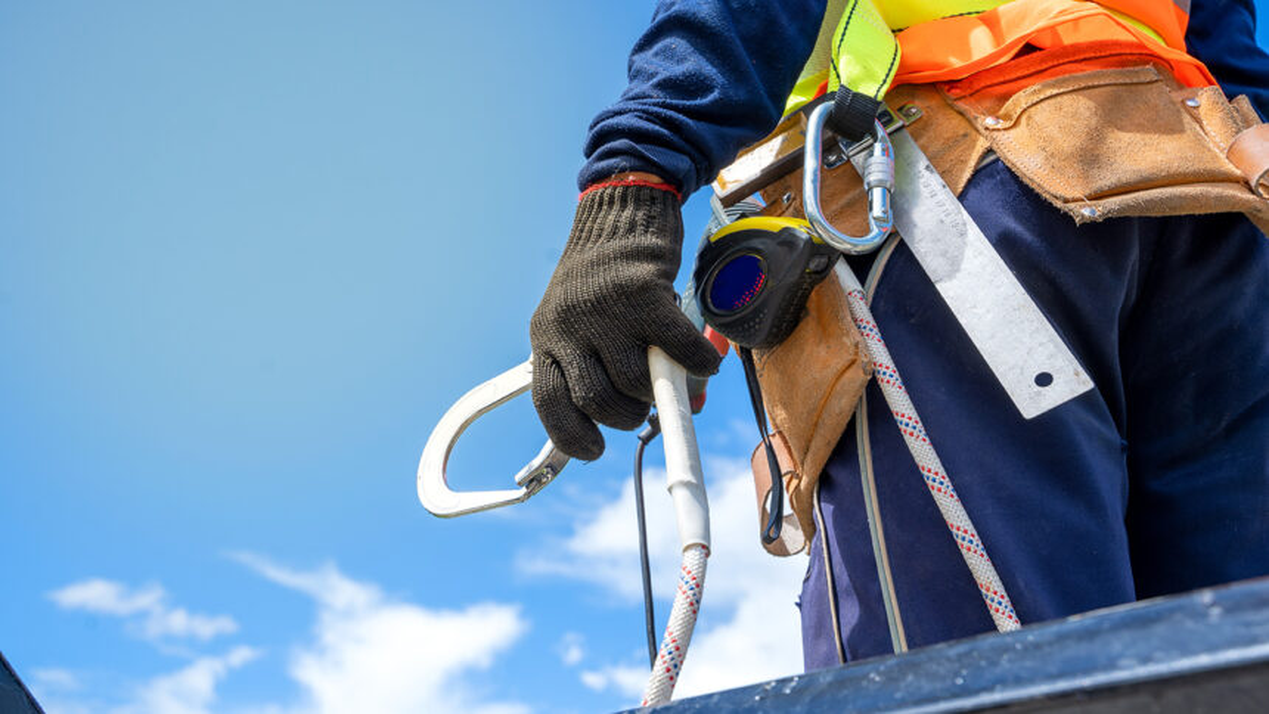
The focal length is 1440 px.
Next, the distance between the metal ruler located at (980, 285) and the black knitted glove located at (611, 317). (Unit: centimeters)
Between the metal ruler located at (980, 285) and the black knitted glove located at (611, 317), the distance is 22.0cm.
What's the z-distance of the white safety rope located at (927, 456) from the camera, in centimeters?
From the viewpoint of this photo, the white safety rope located at (927, 456) is 82.1cm away.
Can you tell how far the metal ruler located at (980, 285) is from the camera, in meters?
In camera coordinates, the metal ruler located at (980, 285) has a depth of 0.848m.
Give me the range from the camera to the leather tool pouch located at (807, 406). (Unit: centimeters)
The leather tool pouch located at (807, 406) lies at roughly 88.3cm from the camera.
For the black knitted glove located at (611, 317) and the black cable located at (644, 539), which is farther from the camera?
Between the black cable located at (644, 539) and the black knitted glove located at (611, 317), the one that lies farther from the camera is the black cable.
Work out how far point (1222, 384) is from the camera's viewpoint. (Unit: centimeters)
Relative to the camera, point (1222, 384) sits at a depth of 89.5cm.
